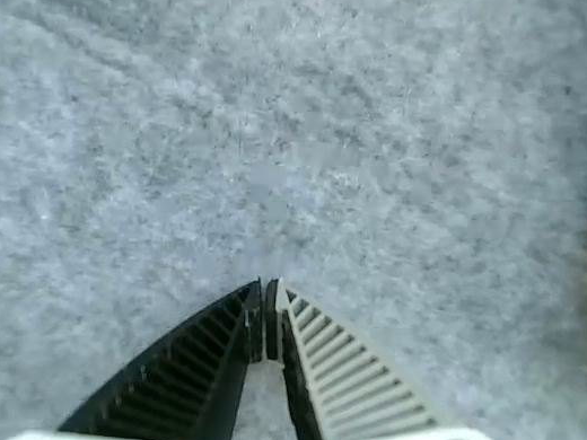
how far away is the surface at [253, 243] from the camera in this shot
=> As far as I can tell, the surface at [253, 243] is 117 millimeters from the camera.
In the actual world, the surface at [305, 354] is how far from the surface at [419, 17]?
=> The distance separating the surface at [305, 354] and the surface at [419, 17] is roughly 76 millimeters.
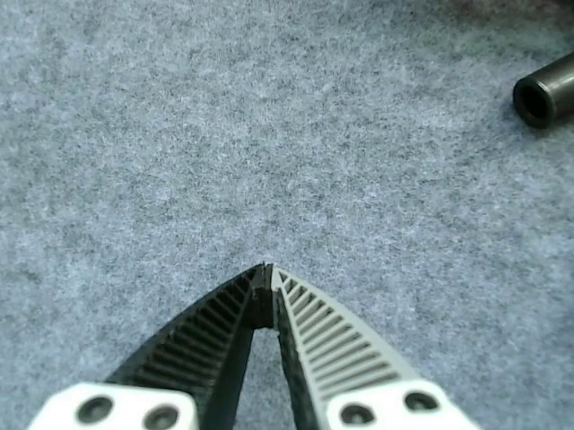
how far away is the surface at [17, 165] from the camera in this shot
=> As far as I can tell, the surface at [17, 165] is 134 millimeters from the camera.
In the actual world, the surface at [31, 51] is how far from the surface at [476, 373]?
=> The distance separating the surface at [31, 51] and the surface at [476, 373] is roughly 178 millimeters.
